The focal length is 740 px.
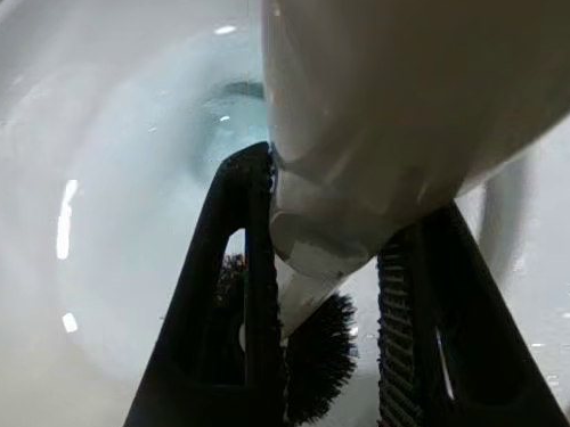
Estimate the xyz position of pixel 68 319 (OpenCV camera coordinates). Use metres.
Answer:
(-0.130, 0.063, 0.436)

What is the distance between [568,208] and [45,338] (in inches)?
11.51

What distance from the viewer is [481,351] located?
89mm

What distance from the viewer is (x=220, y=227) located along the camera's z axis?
10.7cm

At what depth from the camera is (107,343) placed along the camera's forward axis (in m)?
0.440

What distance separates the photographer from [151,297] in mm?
456

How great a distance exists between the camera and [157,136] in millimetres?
467

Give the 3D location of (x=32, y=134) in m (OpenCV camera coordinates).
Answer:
(-0.147, -0.046, 0.420)

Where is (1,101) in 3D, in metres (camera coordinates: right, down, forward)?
(-0.157, -0.062, 0.399)

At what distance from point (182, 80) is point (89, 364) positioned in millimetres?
184

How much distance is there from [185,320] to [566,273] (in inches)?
9.83

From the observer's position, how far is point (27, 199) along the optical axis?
16.80 inches

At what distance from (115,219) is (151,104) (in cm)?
7.5

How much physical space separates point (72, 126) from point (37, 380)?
0.149 m

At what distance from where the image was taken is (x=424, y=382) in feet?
0.274

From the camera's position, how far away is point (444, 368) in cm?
8.6

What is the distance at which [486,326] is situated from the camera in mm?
90
